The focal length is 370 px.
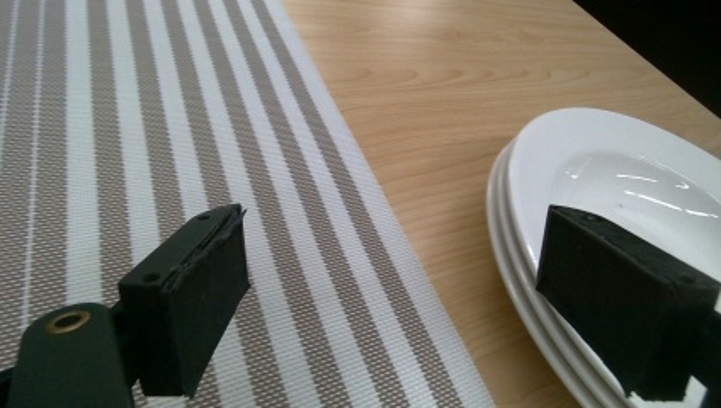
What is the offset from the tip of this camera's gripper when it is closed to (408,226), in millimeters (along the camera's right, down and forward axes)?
(17, 5, 92)

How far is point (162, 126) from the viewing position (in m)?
0.20

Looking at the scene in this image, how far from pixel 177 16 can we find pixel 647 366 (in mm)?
314

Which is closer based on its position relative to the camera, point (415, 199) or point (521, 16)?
point (415, 199)

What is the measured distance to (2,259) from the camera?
0.14 meters

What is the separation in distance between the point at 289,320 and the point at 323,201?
0.07m

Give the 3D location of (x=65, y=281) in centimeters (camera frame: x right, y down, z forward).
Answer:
(-11.5, 3.0, 14.2)

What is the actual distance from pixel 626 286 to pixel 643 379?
0.056ft

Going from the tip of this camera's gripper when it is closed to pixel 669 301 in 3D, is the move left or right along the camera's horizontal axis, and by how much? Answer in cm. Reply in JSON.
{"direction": "right", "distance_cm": 4.3}

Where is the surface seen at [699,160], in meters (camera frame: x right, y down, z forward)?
(0.217, -0.028, 0.234)

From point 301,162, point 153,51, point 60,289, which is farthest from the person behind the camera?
point 153,51

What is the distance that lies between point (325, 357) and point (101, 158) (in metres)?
0.14

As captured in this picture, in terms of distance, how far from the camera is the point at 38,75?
0.20 meters

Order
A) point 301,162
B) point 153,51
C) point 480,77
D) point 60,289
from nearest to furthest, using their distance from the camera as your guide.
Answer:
1. point 60,289
2. point 301,162
3. point 153,51
4. point 480,77

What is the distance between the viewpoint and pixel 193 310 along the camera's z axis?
2.74 inches

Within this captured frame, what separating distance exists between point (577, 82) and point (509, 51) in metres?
0.08

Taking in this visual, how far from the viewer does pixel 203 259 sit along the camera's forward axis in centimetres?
7.3

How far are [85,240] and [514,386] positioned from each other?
0.20 meters

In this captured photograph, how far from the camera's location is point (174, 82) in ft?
0.73

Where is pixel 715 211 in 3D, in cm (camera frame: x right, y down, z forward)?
(21.4, 0.4, 22.2)

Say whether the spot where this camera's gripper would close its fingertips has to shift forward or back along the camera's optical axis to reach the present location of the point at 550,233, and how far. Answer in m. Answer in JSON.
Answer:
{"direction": "back", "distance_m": 0.020}

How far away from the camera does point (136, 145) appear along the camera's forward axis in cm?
18.8

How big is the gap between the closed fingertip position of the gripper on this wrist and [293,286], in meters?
0.07

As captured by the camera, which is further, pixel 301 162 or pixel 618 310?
pixel 301 162

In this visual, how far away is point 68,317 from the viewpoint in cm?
6.0

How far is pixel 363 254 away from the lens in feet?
0.61
